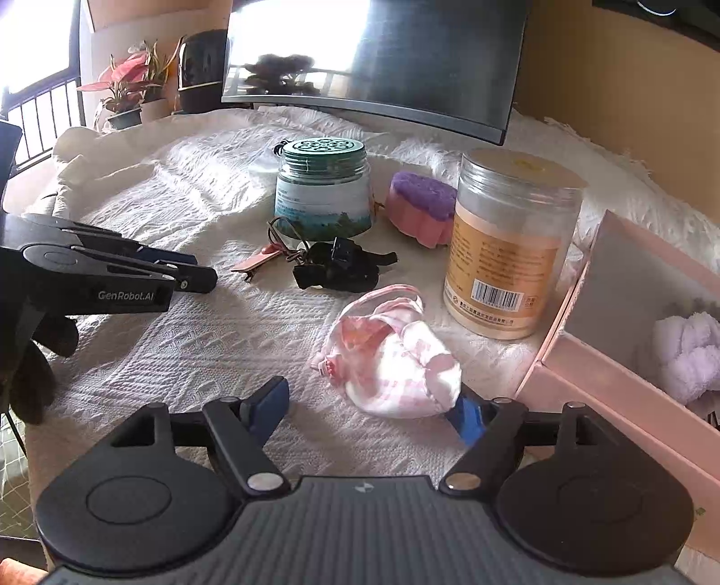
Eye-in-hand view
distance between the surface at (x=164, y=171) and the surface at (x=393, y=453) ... 510 mm
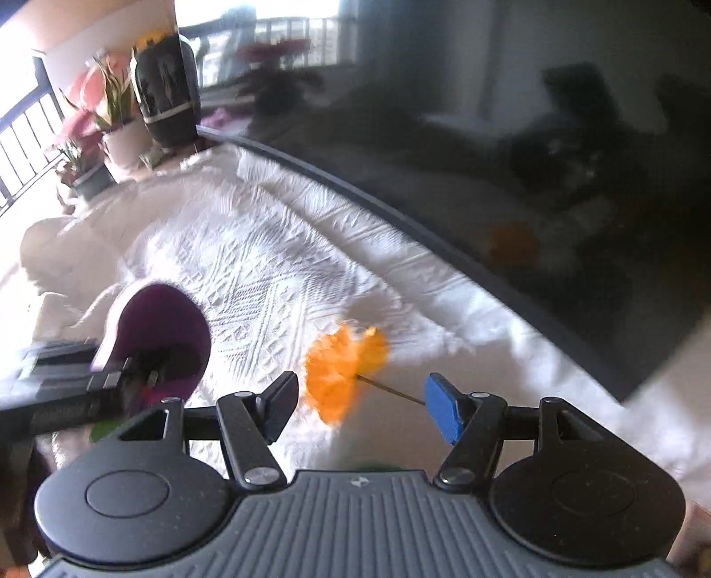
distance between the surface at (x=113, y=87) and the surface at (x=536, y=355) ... 1085 mm
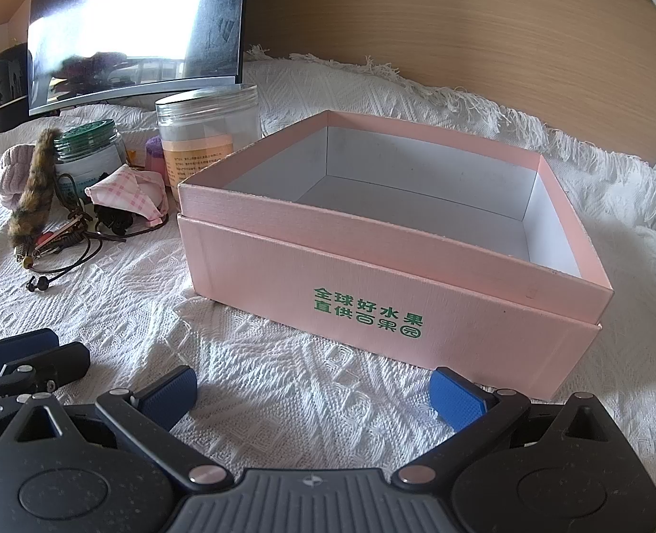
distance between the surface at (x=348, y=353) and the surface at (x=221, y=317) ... 71 mm
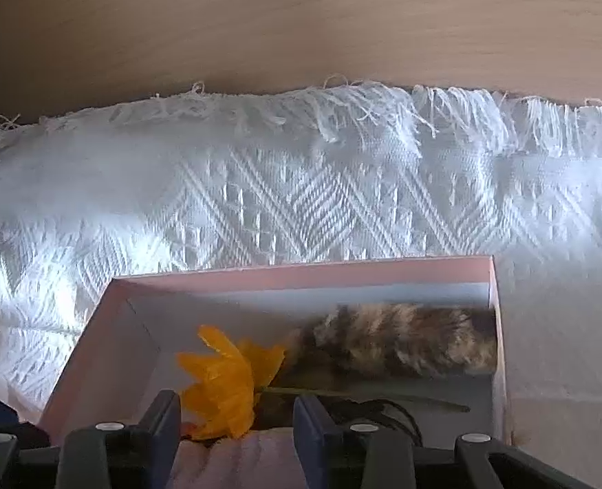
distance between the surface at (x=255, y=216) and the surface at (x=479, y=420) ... 173 mm
